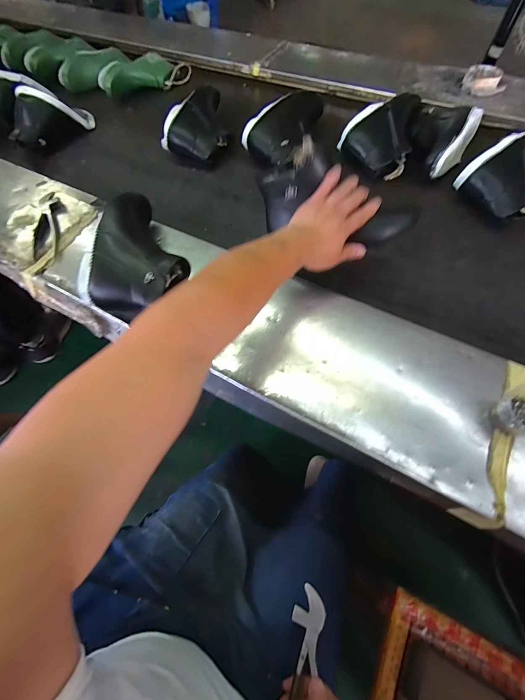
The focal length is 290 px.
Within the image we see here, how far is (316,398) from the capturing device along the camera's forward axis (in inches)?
16.67

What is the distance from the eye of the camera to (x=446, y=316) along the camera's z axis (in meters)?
0.509

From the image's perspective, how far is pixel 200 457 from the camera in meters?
1.028

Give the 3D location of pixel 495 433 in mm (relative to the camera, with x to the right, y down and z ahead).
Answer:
(309, 110, 382)

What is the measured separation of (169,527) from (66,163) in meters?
0.949

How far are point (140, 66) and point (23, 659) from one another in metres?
1.259

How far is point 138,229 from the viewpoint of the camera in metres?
0.536

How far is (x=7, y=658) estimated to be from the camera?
12.6 cm

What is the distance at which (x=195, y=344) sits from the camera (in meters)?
0.256

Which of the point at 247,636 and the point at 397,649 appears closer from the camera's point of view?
the point at 247,636

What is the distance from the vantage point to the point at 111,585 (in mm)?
450

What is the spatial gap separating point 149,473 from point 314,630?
37.0cm

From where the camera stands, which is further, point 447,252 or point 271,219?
point 447,252

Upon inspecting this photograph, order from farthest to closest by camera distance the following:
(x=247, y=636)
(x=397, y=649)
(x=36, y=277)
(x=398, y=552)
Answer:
1. (x=398, y=552)
2. (x=36, y=277)
3. (x=397, y=649)
4. (x=247, y=636)

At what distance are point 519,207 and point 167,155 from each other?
0.811 m

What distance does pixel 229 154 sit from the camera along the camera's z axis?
75.7 cm

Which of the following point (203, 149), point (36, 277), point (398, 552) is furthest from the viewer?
point (398, 552)

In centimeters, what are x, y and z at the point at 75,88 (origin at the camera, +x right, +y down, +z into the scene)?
(-58.6, -82.0, 90.5)

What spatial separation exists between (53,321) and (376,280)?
1.270 metres

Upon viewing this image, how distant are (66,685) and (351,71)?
1.313 m

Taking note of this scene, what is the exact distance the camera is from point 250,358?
0.459 meters

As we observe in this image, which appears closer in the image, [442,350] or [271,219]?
[442,350]

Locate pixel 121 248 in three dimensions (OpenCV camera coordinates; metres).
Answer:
(-0.244, -0.174, 0.498)
